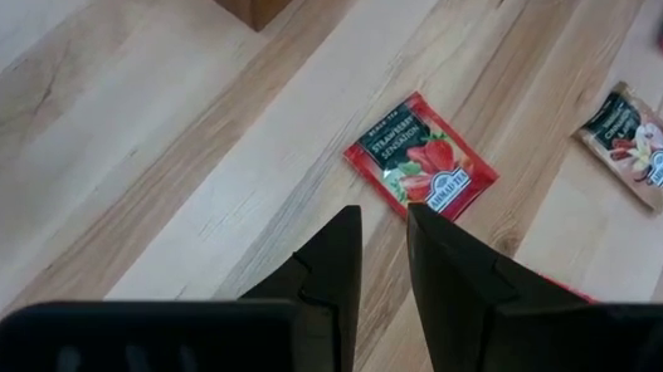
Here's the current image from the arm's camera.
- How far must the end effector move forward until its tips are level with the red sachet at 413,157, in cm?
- Approx. 14cm.
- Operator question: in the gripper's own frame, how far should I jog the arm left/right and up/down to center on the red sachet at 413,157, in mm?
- Move 28mm to the right and 33mm down.
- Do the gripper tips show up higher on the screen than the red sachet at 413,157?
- No.
